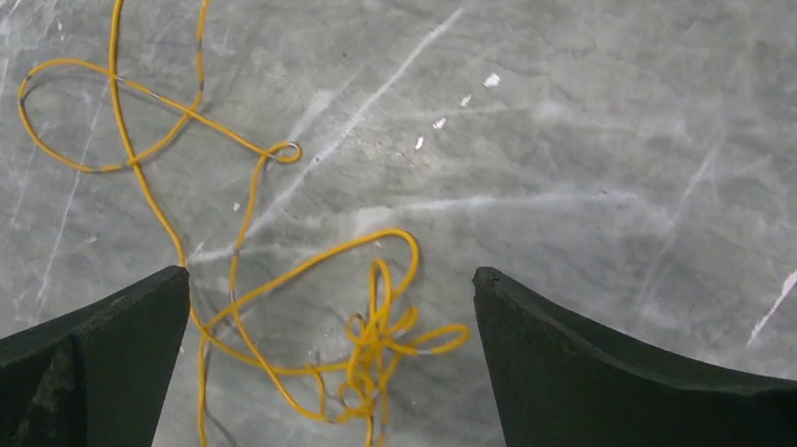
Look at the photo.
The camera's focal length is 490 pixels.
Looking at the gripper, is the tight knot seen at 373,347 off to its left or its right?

Right

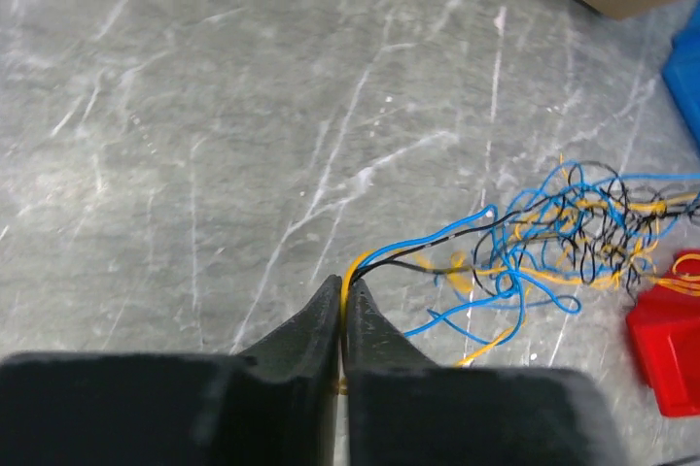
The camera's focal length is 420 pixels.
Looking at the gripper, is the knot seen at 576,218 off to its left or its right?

Right

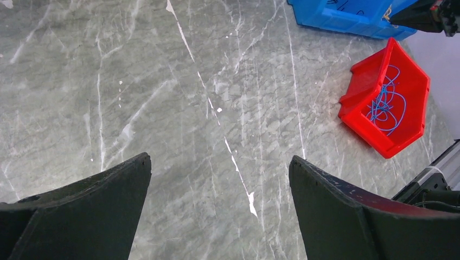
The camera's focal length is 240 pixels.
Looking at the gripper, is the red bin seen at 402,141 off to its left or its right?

Right

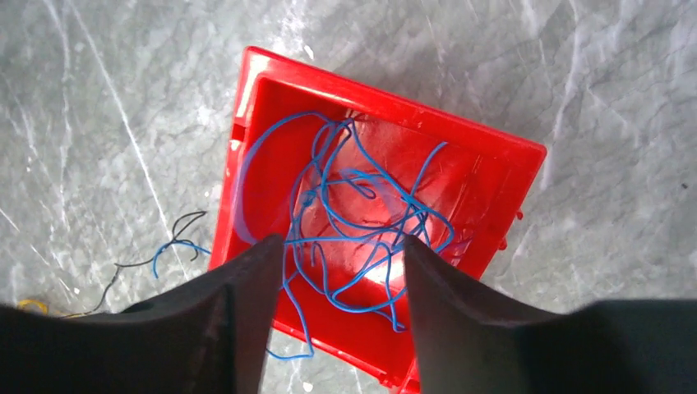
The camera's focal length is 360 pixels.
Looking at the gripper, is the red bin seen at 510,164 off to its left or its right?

Right

